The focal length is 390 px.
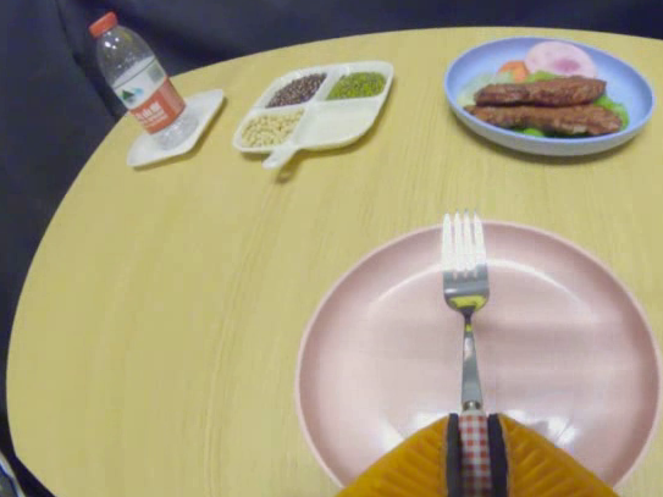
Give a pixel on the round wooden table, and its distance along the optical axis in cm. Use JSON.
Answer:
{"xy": [183, 292], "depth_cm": 32.6}

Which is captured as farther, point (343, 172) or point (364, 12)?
point (364, 12)

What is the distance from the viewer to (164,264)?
0.354 metres

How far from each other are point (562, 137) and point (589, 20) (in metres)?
0.426

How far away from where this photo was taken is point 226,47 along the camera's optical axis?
0.658 meters

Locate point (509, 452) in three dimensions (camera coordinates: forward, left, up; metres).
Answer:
(0.098, -0.049, -0.074)

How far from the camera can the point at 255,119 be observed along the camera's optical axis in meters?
0.409

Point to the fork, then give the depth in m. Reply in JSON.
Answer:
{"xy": [465, 292], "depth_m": 0.170}

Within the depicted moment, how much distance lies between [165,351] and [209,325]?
0.180 feet

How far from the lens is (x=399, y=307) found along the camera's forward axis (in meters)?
0.241

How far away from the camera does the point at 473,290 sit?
0.557 feet

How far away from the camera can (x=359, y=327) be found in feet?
0.785

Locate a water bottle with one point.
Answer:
[137, 87]

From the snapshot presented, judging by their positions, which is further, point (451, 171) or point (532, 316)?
point (451, 171)

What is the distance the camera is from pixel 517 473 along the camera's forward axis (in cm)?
8.5

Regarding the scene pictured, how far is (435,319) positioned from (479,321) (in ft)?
0.088

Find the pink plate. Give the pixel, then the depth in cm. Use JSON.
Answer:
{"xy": [379, 341], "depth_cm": 23.3}

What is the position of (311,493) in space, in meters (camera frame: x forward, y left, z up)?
(0.199, 0.031, -0.168)

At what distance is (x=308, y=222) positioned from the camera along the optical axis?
0.319 metres

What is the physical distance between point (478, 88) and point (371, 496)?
1.234 feet
